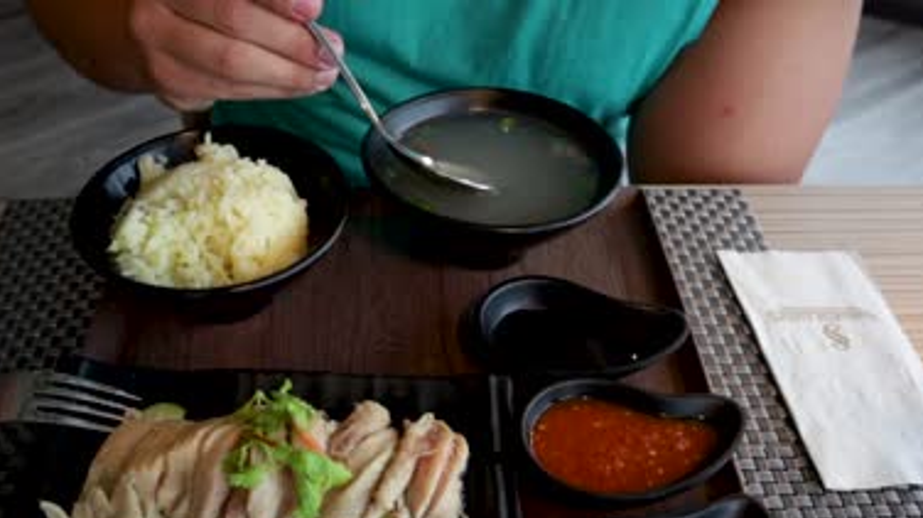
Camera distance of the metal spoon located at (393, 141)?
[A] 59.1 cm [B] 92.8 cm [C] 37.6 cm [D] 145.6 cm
A
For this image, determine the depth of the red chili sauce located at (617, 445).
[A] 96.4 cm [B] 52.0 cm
B
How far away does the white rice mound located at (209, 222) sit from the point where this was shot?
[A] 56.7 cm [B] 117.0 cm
A
